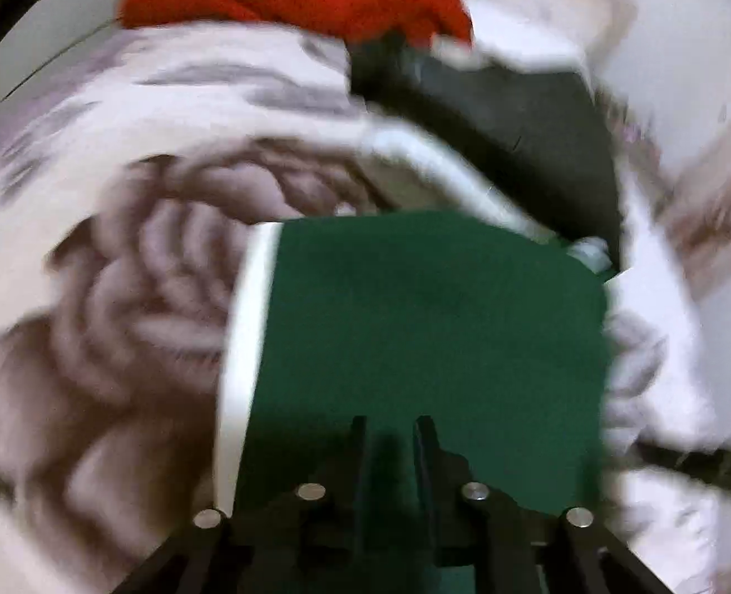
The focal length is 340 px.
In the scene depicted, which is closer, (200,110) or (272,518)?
(272,518)

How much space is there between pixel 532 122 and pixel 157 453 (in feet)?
1.493

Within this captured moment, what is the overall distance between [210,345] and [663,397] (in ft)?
1.940

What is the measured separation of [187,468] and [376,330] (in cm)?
17.1

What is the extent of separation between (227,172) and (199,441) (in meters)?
0.270

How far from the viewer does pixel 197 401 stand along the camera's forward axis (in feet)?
0.731

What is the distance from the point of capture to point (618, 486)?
0.267m

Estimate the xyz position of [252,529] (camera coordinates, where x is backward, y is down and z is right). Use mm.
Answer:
(-59, 49, -26)

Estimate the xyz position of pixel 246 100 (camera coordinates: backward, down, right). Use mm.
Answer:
(-403, -277, -167)

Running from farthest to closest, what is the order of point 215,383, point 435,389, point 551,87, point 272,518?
point 551,87 → point 215,383 → point 435,389 → point 272,518

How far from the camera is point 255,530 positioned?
0.059 metres

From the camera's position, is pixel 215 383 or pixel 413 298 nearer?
pixel 413 298

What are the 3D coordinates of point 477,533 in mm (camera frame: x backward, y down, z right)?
(-59, 51, 24)

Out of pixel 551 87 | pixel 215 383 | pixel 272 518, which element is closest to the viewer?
pixel 272 518

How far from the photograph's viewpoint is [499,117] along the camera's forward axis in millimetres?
291

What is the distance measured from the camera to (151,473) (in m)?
0.186

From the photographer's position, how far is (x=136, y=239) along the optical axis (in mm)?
271

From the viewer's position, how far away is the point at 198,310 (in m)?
0.257

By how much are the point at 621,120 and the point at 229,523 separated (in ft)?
5.910

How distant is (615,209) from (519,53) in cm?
85.0

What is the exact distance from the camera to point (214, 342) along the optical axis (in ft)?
0.816

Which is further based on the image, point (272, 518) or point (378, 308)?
point (378, 308)

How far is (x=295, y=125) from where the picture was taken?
0.400m
